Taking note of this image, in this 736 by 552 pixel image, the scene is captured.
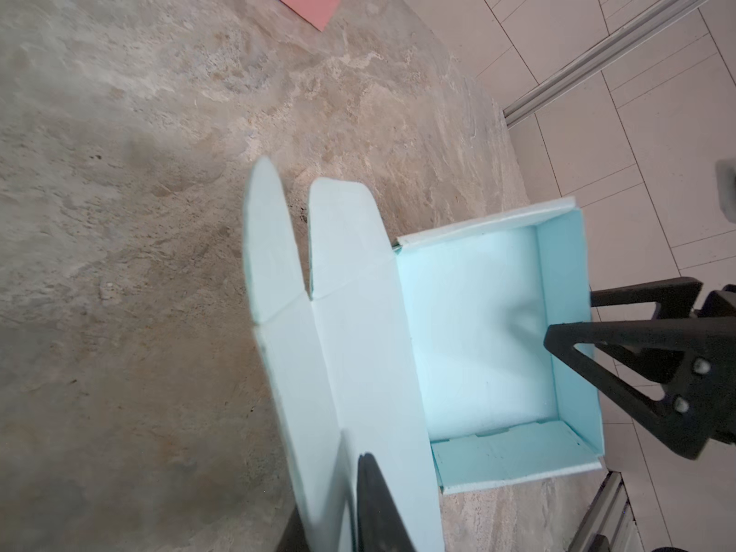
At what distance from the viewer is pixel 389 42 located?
0.41 metres

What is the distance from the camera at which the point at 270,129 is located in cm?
21.8

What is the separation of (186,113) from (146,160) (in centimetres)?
4.1

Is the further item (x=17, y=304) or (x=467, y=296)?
(x=467, y=296)

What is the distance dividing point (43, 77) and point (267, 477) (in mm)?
202

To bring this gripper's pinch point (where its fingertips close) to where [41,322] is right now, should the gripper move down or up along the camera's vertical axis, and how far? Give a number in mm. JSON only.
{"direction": "up", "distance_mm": 40}

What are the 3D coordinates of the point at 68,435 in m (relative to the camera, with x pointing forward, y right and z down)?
(0.102, -0.110, 0.055)

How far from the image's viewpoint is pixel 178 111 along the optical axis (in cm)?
17.2

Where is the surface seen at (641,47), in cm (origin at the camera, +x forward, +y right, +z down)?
(65.2, 51.2, -40.1)

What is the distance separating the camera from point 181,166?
163 millimetres

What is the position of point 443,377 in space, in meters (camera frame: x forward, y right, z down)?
(0.232, 0.055, 0.072)

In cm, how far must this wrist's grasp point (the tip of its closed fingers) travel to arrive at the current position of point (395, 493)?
4.7

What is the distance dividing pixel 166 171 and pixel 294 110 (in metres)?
0.12

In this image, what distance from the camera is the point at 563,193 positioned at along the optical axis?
70.8 centimetres

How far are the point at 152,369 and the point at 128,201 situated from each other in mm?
75

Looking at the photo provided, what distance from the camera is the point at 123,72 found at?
156 millimetres

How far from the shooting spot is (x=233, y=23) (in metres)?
0.22

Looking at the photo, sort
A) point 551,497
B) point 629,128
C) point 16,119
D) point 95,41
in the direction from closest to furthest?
point 16,119
point 95,41
point 551,497
point 629,128

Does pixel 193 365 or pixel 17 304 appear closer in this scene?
pixel 17 304

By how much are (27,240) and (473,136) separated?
0.56m

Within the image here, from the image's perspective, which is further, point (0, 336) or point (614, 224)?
point (614, 224)

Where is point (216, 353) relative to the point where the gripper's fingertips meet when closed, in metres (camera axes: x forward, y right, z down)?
(0.057, -0.068, -0.019)

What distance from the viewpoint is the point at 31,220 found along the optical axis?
4.44 inches

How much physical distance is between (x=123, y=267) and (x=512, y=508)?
373 mm

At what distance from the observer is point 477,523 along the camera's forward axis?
0.26 m

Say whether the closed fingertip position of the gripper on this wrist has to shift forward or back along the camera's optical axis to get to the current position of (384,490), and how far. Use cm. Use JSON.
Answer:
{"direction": "back", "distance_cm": 1.8}

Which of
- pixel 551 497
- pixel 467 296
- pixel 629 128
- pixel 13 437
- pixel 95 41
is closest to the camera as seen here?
pixel 13 437
